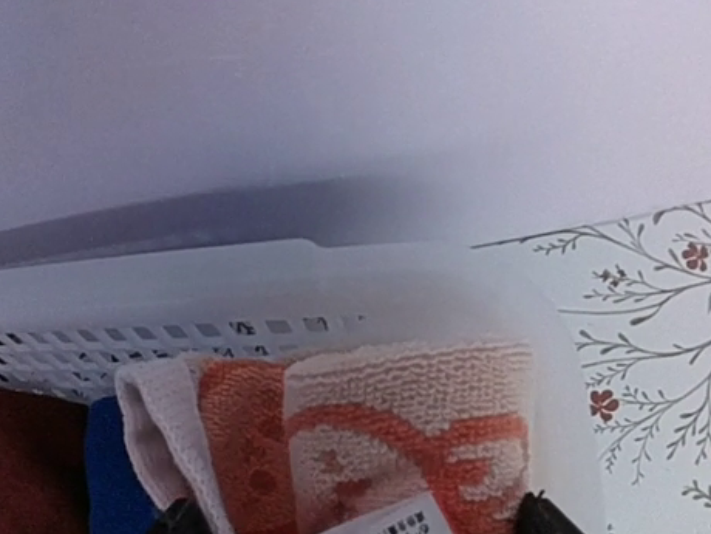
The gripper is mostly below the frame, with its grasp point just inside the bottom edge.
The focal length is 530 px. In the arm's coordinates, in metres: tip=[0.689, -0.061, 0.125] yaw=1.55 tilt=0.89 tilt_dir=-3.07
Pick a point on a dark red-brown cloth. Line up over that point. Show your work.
Dark red-brown cloth: pixel (27, 503)
Going straight down, the gripper lands at: (362, 527)
Offset right in the picture ≈ -0.129 m
Offset up in the picture ≈ -0.009 m (as if seen from straight overhead; perspective puts the point's pixel above the landing spot)
Picture right, in the arm's axes = (cos(yaw), sin(yaw)) = (cos(1.55), sin(1.55)) = (0.021, 1.000)
Picture up, in the arm's axes = (-sin(yaw), cos(yaw)) = (-1.000, 0.021)
Move = offset right · picture right + offset up · picture up = -0.129 · (0.021, 1.000) + (-0.009) · (-1.000, 0.021) = (0.006, -0.129) m
Target = tip + move = (0.689, -0.061) + (0.006, -0.129) = (0.695, -0.190) m
Length of the move = √(0.006² + (-0.129)²) = 0.129 m
Lined up already (within 0.02 m)? 0.129 ≥ 0.02, so no
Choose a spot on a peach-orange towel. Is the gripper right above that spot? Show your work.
Peach-orange towel: pixel (390, 423)
Going straight down, the gripper lands at: (362, 527)
Offset right in the picture ≈ 0.007 m
Offset up in the picture ≈ 0.019 m
Picture right, in the arm's axes = (cos(yaw), sin(yaw)) = (cos(1.55), sin(1.55)) = (0.021, 1.000)
Picture up, in the arm's axes = (-sin(yaw), cos(yaw)) = (-1.000, 0.021)
Move = offset right · picture right + offset up · picture up = 0.007 · (0.021, 1.000) + 0.019 · (-1.000, 0.021) = (-0.019, 0.007) m
Target = tip + move = (0.689, -0.061) + (-0.019, 0.007) = (0.670, -0.054) m
Length of the move = √((-0.019)² + 0.007²) = 0.02025 m
Lined up (within 0.02 m)? 0.02025 ≥ 0.02, so no
